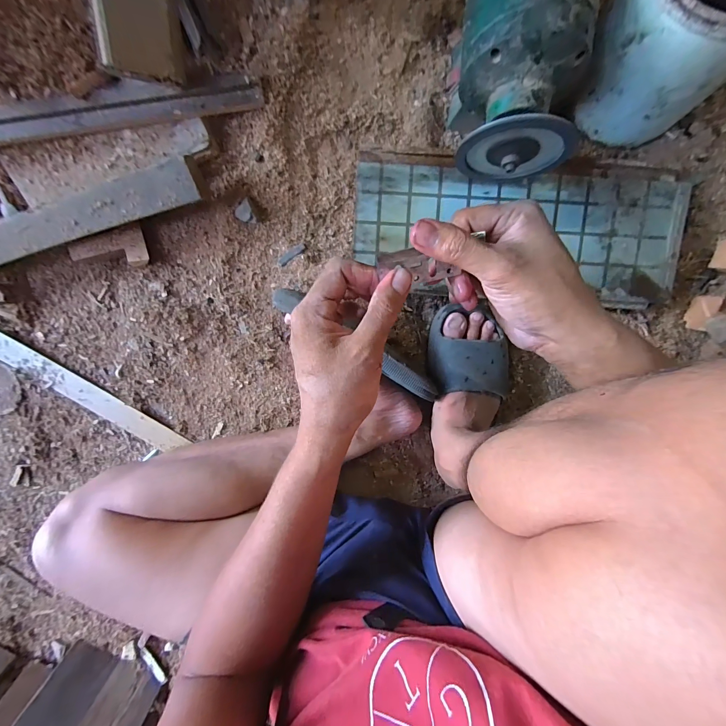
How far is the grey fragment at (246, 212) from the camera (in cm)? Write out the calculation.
Edge pixels: (247, 197), (247, 223)
Real span ≈ 4.0 cm
Span in the image = 223 - 197 = 26 px
Focal length ≈ 320 px
Distance = focal length · real span / span in the image = 320 · 4.0 / 26 = 49.2 cm
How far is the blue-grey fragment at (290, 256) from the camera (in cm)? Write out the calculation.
Edge pixels: (278, 264), (305, 245)
Real span ≈ 5.2 cm
Span in the image = √((305 - 278)² + (264 - 245)²) = 33 px
Distance = focal length · real span / span in the image = 320 · 5.2 / 33 = 50.4 cm
